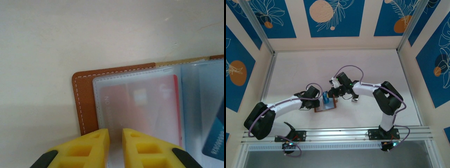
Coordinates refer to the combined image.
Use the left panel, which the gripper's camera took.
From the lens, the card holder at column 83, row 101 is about 9.1cm away.
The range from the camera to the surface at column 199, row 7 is 10.0cm.
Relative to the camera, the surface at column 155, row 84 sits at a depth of 9.5cm.
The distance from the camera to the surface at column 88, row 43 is 8.8cm.
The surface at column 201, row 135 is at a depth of 9.7cm.
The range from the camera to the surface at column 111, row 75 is 9.2cm.
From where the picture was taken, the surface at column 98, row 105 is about 9.2cm away.
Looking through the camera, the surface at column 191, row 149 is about 10.4cm away.
